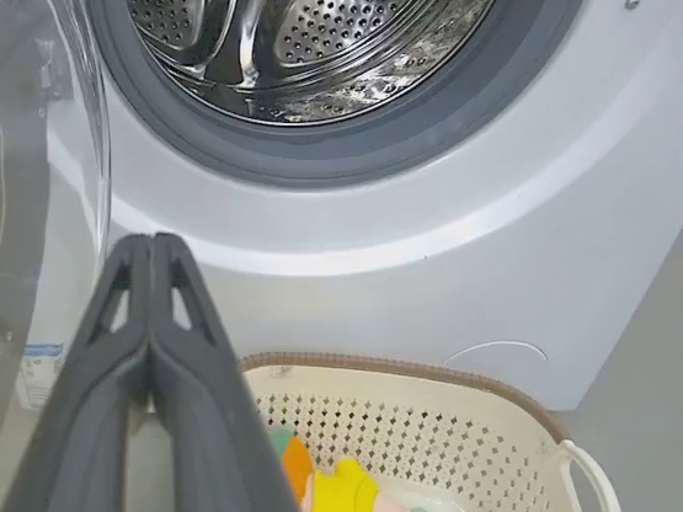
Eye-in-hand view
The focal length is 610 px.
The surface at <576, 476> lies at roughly 725 millimetres from the camera.
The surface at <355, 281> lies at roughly 565 millimetres from the camera.
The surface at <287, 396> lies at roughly 604 millimetres from the camera.
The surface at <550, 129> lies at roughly 521 millimetres from the camera.
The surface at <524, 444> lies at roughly 590 millimetres from the camera.
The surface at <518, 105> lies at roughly 503 millimetres from the camera.
